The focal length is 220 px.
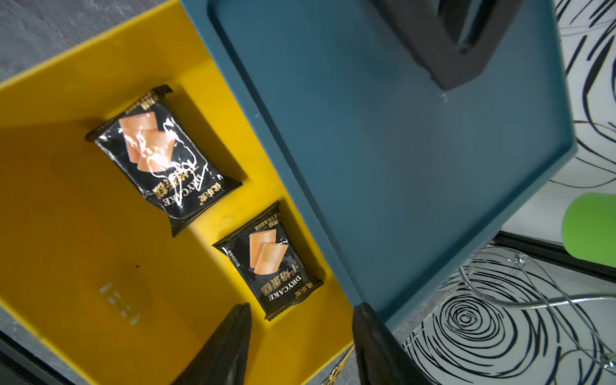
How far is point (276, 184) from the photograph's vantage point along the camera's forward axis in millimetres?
171

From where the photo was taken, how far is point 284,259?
17.1 centimetres

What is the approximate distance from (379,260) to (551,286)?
0.59m

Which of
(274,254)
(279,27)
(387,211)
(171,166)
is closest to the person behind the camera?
(279,27)

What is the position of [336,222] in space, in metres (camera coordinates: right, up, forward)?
(0.017, -0.014, 0.109)

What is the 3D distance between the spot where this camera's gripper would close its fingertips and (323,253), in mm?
27

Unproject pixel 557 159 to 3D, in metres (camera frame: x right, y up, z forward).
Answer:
(0.179, 0.021, 0.150)

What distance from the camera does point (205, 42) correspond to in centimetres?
8.1

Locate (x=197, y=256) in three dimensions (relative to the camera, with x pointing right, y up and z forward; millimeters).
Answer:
(-81, -47, 167)

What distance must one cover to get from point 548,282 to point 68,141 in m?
0.76

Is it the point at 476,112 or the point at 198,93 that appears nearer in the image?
the point at 476,112

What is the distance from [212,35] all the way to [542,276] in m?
0.70

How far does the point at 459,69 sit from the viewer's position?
82mm

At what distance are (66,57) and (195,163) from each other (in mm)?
71

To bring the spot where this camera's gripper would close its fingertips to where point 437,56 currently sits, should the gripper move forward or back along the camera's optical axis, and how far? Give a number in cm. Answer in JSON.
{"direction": "back", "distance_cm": 1.8}

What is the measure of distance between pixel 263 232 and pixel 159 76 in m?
0.12

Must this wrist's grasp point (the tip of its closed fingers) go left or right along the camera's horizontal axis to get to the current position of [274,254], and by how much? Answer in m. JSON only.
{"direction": "left", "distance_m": 0.022}

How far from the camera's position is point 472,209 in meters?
0.14

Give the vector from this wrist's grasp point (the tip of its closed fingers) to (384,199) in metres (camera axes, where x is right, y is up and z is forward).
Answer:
(0.044, 0.047, 0.021)

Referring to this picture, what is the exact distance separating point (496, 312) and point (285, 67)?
0.63m

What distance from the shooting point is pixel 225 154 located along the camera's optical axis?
0.524ft

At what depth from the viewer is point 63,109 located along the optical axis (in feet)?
0.38

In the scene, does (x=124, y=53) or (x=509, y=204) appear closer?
(x=124, y=53)

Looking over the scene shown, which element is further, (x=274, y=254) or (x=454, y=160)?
(x=274, y=254)

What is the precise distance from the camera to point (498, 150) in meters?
0.14

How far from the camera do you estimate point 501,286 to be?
19.22 inches

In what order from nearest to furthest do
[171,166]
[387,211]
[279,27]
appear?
[279,27]
[387,211]
[171,166]
